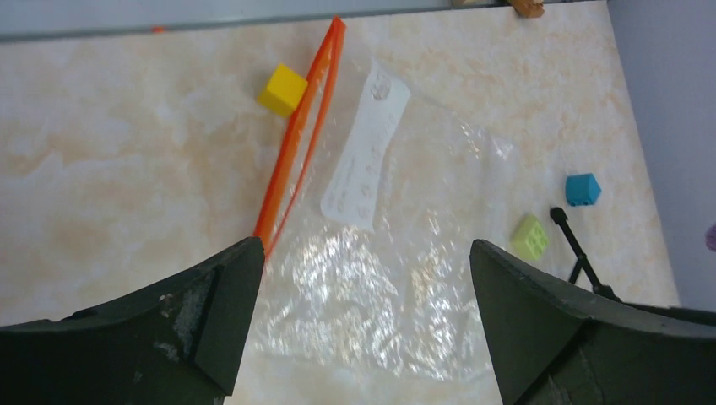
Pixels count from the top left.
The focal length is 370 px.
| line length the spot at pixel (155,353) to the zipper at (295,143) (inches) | 8 |
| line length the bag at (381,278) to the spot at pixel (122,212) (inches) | 8 |
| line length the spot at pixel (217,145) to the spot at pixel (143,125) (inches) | 2 |
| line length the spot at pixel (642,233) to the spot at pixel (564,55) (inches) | 13 |
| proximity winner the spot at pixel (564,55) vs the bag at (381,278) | bag at (381,278) |
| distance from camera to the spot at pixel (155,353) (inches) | 3 |
